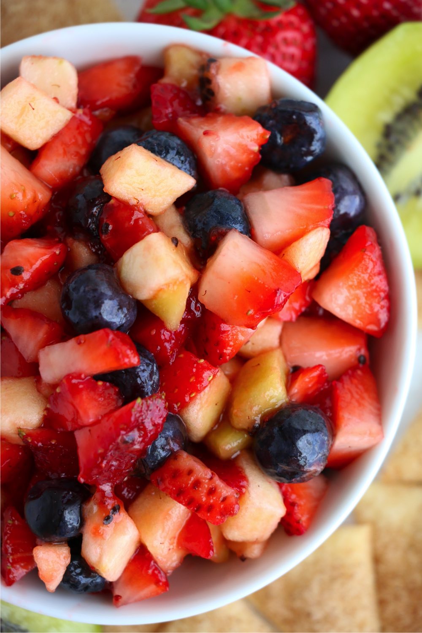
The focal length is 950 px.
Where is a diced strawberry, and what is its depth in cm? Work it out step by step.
Position in the image: (357, 283)
Edges: (356, 229), (360, 329)
Apparent size = √((360 - 356)² + (329 - 229)²) = 100 px
Actual size ≈ 2.0 cm
Distance = focal length × actual size / apparent size = 950 × 2.0 / 100 = 19.0 cm
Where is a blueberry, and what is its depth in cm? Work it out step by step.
Position in the image: (293, 444)
Edges: (267, 474), (320, 411)
Apparent size = √((320 - 267)² + (474 - 411)²) = 82 px
Actual size ≈ 1.5 cm
Distance = focal length × actual size / apparent size = 950 × 1.5 / 82 = 17.4 cm
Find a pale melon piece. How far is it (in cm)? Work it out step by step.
Position in the image: (144, 178)
Edges: (101, 167), (188, 190)
Apparent size = √((188 - 101)² + (190 - 167)²) = 90 px
Actual size ≈ 1.6 cm
Distance = focal length × actual size / apparent size = 950 × 1.6 / 90 = 16.9 cm
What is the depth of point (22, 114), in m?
0.178
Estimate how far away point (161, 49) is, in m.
0.196
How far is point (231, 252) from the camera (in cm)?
16.9
